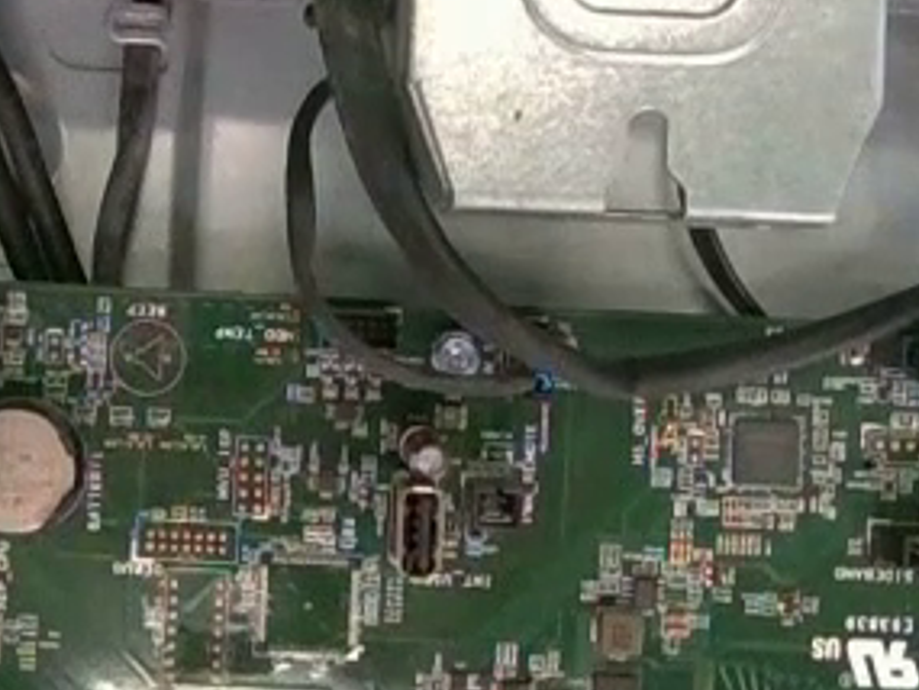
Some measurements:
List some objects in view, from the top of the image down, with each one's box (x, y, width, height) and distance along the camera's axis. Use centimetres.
black cable: [284, 81, 251, 319], 21.6 cm
black cable: [687, 226, 80, 90], 21.4 cm

